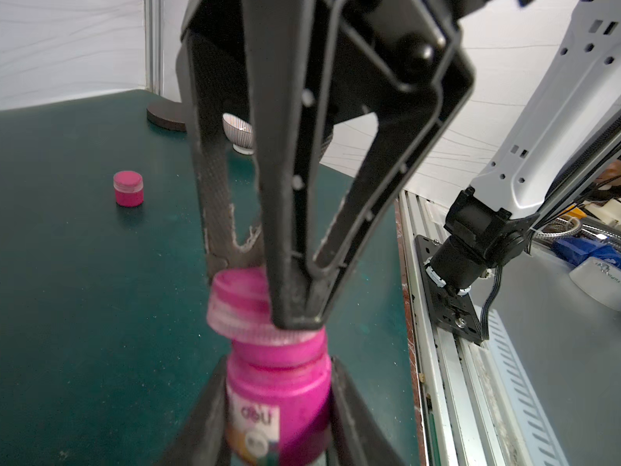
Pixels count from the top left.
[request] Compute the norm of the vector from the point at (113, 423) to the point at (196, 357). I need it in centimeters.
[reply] 6.7 centimeters
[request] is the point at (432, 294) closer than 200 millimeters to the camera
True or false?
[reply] false
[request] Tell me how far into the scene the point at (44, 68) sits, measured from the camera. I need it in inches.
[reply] 16.6 inches
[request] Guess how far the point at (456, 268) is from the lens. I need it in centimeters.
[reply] 40.7 centimeters
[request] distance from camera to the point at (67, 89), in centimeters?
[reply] 47.0 centimeters
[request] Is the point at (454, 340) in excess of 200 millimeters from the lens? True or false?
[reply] true
